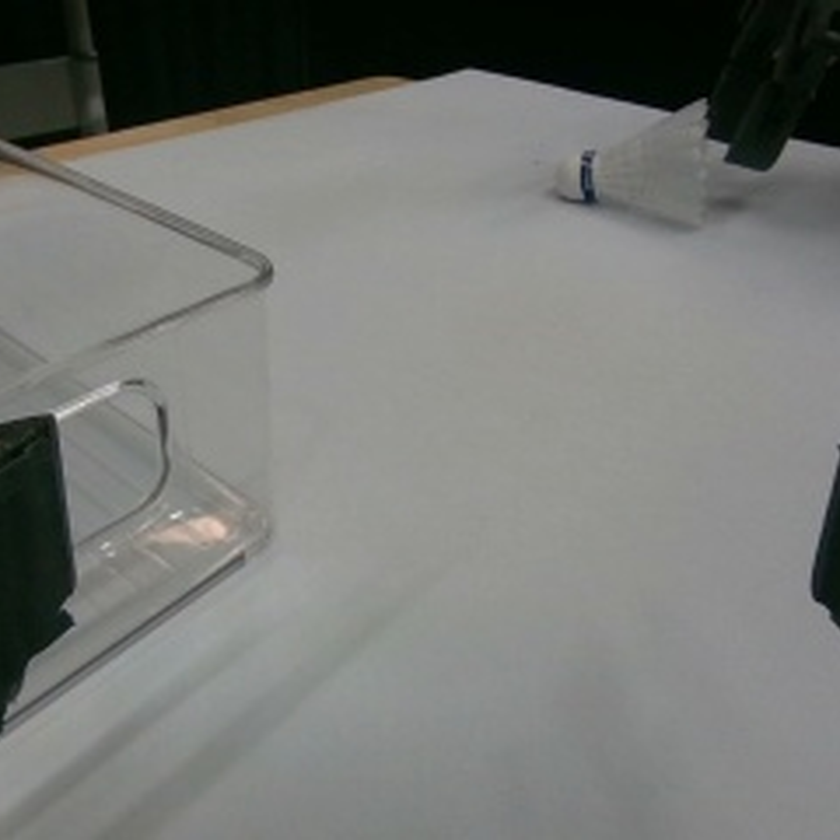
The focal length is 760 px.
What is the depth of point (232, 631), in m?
0.181
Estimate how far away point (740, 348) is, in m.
0.303
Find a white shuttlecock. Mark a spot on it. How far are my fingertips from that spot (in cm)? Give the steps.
Where the fingertips would meet: pixel (435, 471), depth ≈ 11.4 cm
White shuttlecock: pixel (642, 173), depth ≈ 41.1 cm
Ahead = object depth - fingertip depth = 41.1 - 11.4 = 29.7 cm
Right of the fingertips ≈ 13.7 cm
Down from the fingertips ≈ -14.2 cm
Distance = sqrt(ahead^2 + right^2 + down^2) = sqrt(29.7^2 + 13.7^2 + (-14.2)^2) = 35.7 cm
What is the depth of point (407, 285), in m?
0.329
